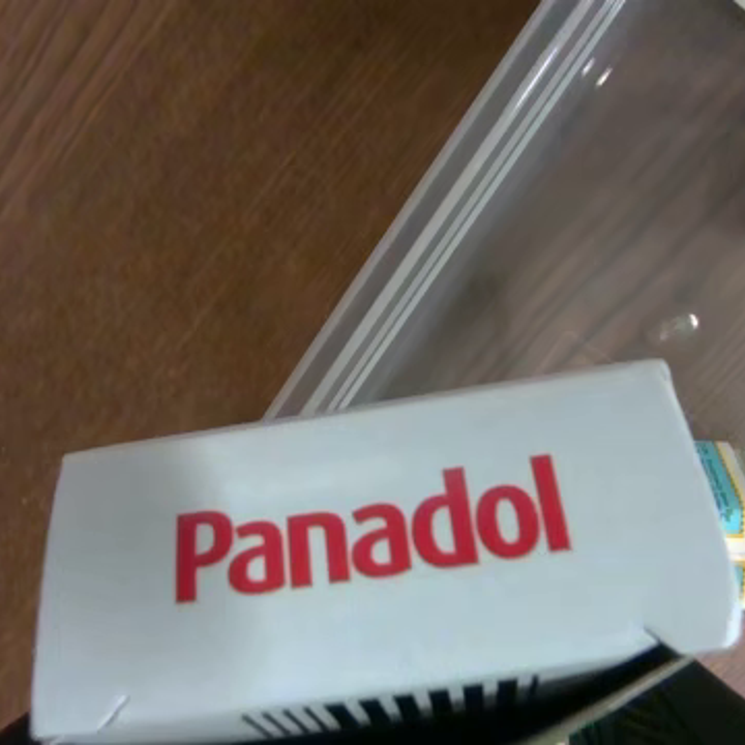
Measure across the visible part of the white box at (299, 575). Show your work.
Actual size ≈ 6.4 cm
Opposite edges: (40, 617), (712, 509)
Size in the image = sqrt((712 - 40)^2 + (617 - 509)^2) = 681 px
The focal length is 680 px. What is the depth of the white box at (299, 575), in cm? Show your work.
Depth = focal length * actual size / size in the image = 680 * 6.4 / 681 = 6.4 cm
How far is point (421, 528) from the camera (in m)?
0.064
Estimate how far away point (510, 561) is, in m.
0.062
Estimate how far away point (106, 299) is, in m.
0.201
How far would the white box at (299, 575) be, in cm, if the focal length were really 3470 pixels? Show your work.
Depth = focal length * actual size / size in the image = 3470 * 6.4 / 681 = 32.6 cm
